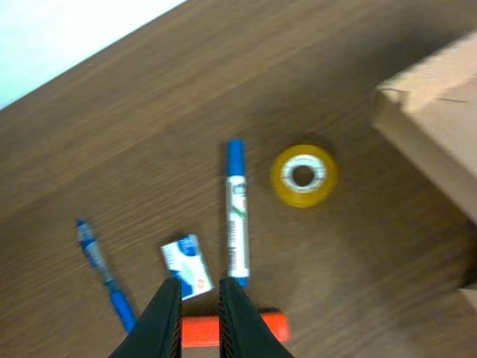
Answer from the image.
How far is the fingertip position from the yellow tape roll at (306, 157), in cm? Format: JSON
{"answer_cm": 23.1}
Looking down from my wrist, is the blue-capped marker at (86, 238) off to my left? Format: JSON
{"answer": true}
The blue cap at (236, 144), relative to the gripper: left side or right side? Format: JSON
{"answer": "right"}
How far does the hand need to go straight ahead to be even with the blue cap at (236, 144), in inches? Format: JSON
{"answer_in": 9.3}
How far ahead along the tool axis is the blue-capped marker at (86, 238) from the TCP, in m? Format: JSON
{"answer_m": 0.208}
